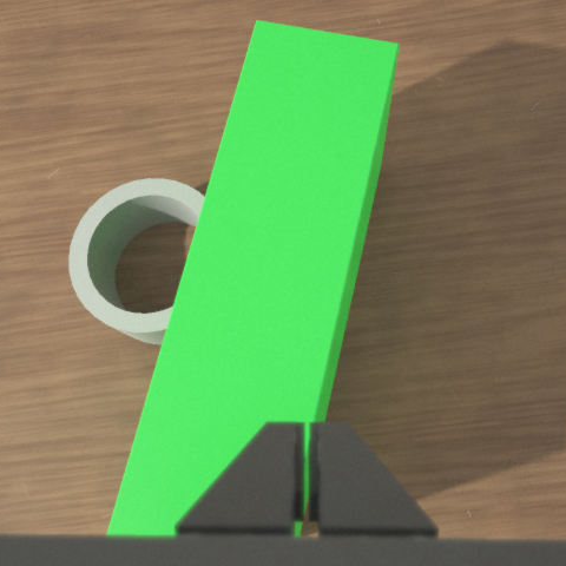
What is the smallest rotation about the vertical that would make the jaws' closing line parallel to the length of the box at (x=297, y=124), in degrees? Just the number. 77
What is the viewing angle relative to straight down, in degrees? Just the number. 15
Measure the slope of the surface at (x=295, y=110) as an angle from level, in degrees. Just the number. 0
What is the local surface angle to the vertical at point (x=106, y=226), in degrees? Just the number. 0
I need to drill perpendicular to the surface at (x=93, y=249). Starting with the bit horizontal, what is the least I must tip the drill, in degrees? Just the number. 1
